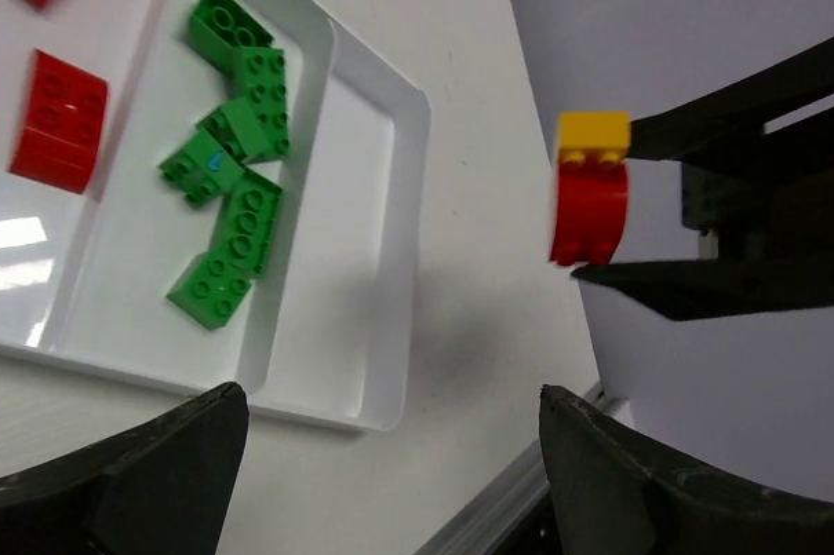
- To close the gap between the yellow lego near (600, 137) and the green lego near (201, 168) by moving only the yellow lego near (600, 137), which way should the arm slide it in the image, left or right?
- left
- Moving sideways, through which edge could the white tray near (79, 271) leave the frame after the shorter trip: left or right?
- left
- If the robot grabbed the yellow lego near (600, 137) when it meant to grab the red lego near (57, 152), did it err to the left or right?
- right
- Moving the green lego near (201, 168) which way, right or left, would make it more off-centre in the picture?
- left
